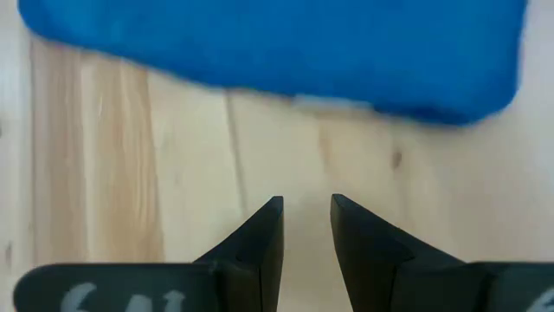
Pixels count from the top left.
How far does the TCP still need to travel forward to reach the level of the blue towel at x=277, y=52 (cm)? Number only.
6.0

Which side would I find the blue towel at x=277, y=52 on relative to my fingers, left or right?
left

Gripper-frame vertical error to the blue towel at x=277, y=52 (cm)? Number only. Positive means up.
5.8

